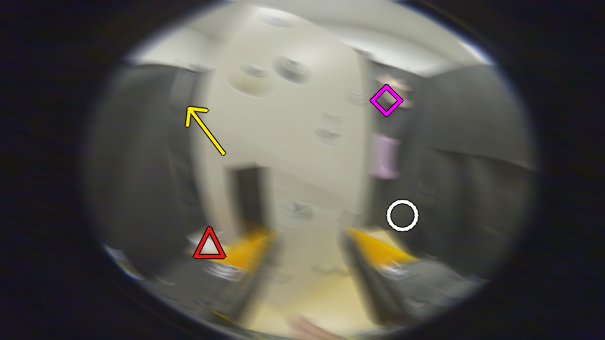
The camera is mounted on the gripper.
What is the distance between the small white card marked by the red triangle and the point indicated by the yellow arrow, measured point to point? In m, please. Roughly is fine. Somewhere around 1.01 metres.
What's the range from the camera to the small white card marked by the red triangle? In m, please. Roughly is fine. Estimated at 0.56 metres.
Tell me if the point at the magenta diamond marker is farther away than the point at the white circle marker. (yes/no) no
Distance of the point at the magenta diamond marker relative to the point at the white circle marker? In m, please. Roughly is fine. It comes to 0.98 metres.
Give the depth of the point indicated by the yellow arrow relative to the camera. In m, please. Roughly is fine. The depth is 0.76 metres.
